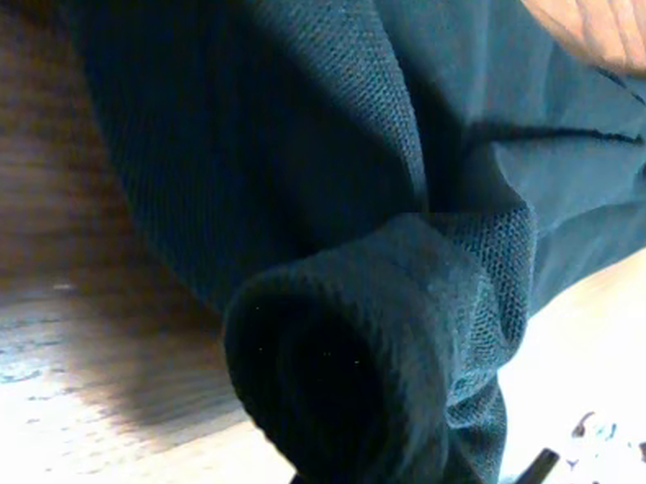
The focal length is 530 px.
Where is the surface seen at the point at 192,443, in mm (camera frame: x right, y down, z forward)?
(-29, 46, 124)

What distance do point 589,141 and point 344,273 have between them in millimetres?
178

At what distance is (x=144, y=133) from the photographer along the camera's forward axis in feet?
0.275

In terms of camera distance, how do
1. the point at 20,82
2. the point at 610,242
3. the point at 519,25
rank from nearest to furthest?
1. the point at 20,82
2. the point at 519,25
3. the point at 610,242

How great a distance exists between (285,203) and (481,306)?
4.0cm

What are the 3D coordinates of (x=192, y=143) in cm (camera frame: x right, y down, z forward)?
(-2.1, -1.6, 8.8)

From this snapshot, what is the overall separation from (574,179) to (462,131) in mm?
92

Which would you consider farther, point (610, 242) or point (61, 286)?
point (610, 242)

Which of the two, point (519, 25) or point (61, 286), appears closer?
point (61, 286)

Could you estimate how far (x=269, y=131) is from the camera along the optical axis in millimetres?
93

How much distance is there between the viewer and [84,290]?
3.56 inches

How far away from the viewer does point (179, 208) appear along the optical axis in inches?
3.55

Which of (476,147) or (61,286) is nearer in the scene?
(61,286)

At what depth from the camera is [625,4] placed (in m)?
0.234

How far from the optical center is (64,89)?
0.077m

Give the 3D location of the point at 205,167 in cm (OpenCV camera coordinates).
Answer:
(-1.9, -1.2, 9.0)

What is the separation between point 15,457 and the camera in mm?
93

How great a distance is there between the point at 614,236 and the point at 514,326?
0.242 meters

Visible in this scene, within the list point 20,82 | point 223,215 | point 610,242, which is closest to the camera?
point 20,82

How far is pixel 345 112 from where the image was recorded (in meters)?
0.093

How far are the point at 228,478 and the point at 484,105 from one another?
4.74 inches

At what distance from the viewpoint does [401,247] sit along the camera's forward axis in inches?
3.41
